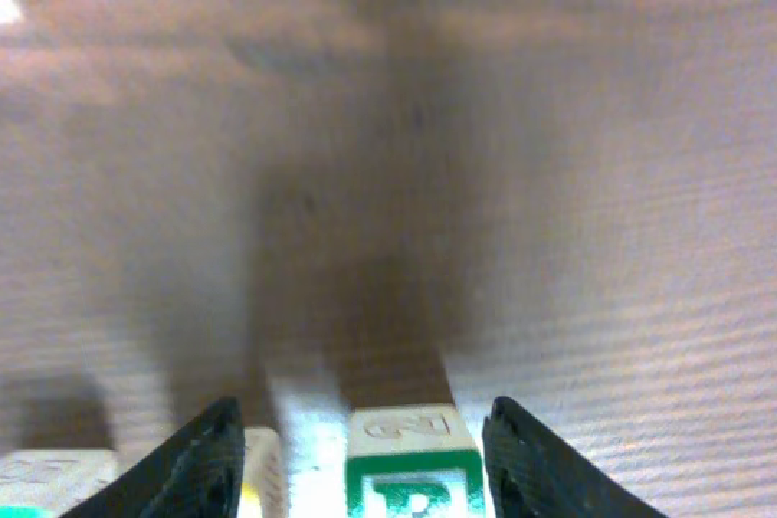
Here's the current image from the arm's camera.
I'd like to know the vertical offset, gripper frame, from my fingers' line to the green-lettered cube at <416, 476>. Answer in a sentence.

Measured in the wrist cam image, the green-lettered cube at <416, 476>'s vertical distance from the end effector's aim line is 1.3cm down.

camera to the green-lettered cube at <416, 476> distance pls
Answer in a sentence.

The camera is separated from the green-lettered cube at <416, 476> by 10.0cm.

State whether the green-lettered cube at <416, 476> appears left or right of the gripper. Answer in a sentence.

The lateral correction needed for the green-lettered cube at <416, 476> is to the right.

